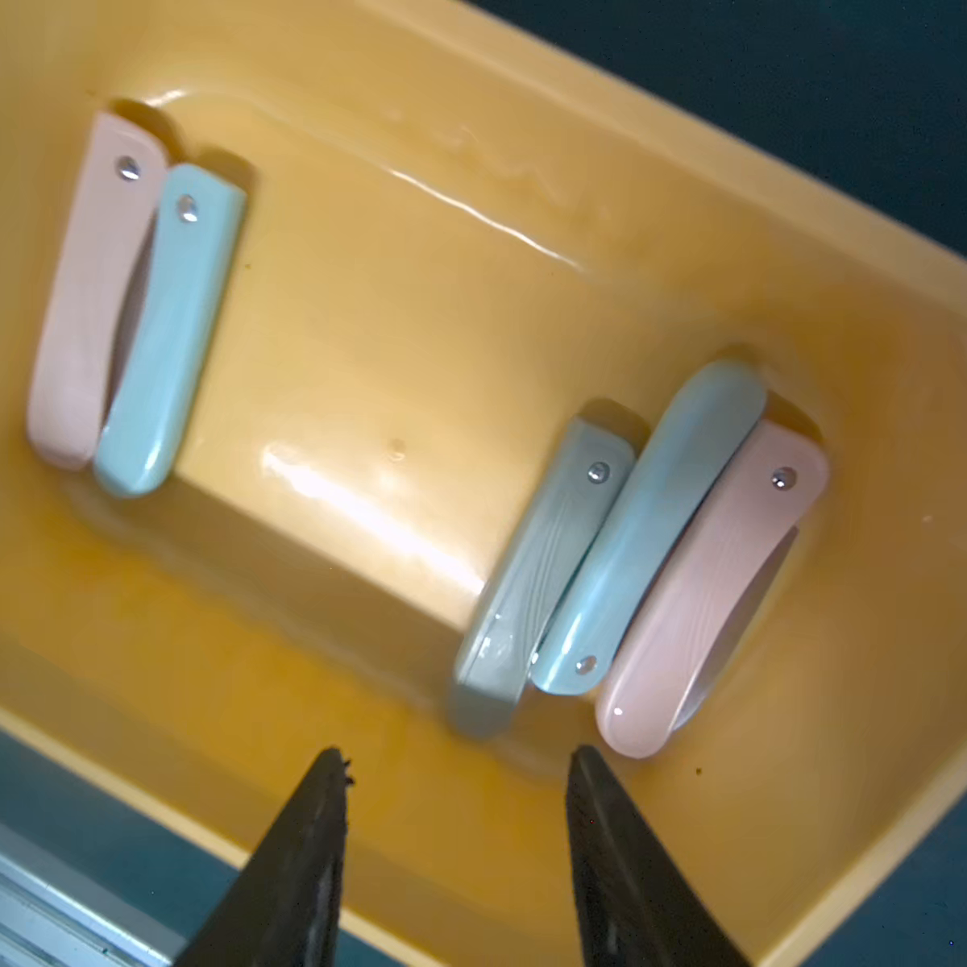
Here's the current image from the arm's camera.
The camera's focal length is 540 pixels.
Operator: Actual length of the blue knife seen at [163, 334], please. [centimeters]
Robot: 9.4 cm
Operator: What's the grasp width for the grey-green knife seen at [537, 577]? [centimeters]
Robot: 2.1 cm
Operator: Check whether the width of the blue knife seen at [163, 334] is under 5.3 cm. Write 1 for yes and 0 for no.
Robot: 1
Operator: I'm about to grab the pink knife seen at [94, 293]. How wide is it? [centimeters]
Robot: 2.1 cm
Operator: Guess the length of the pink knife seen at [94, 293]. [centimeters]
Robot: 9.8 cm
